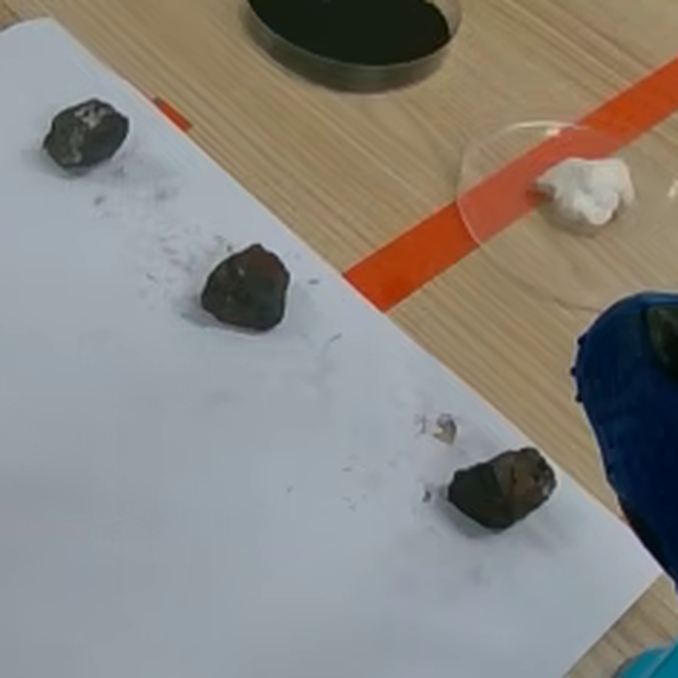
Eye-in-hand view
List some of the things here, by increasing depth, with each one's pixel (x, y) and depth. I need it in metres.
1. dark rock: [509, 486]; 0.312 m
2. dark rock: [248, 288]; 0.349 m
3. dark rock: [87, 133]; 0.375 m
4. white powder clump: [578, 193]; 0.399 m

